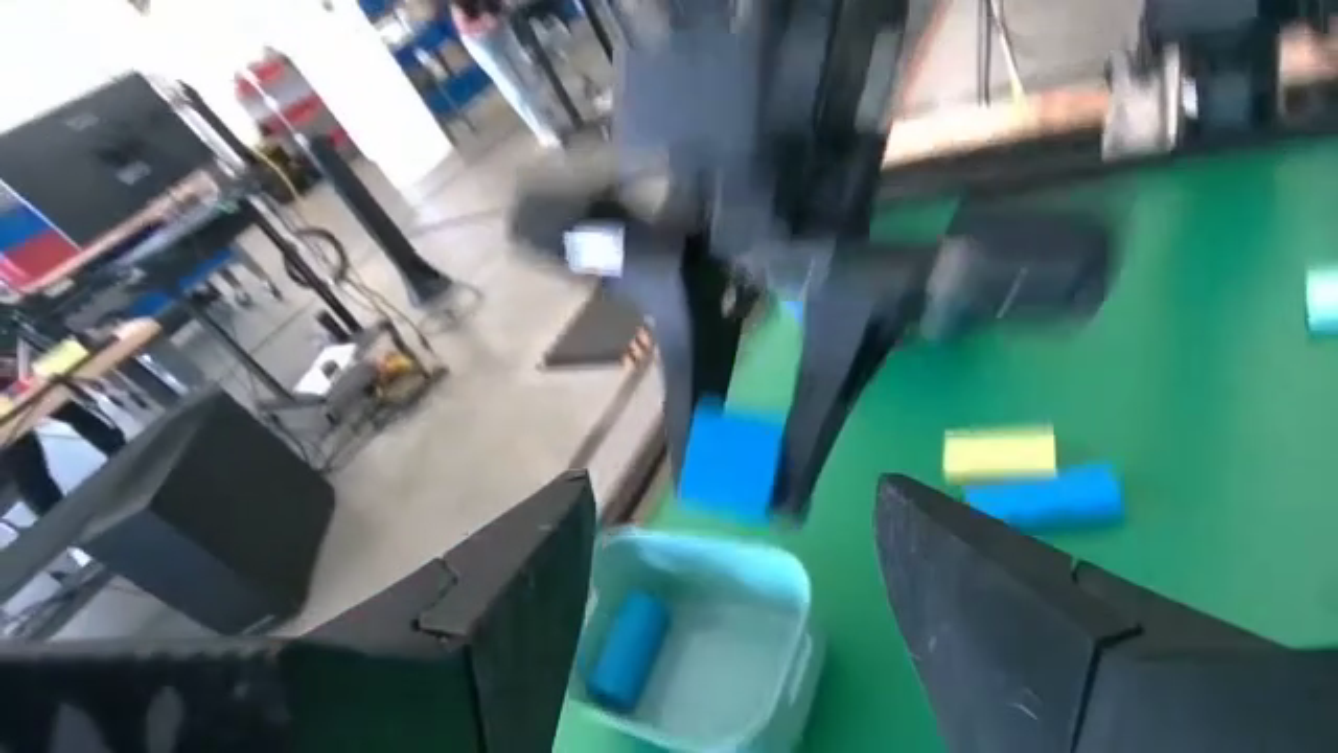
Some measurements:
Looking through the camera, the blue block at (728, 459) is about 21 cm away.
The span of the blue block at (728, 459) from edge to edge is 3 cm.
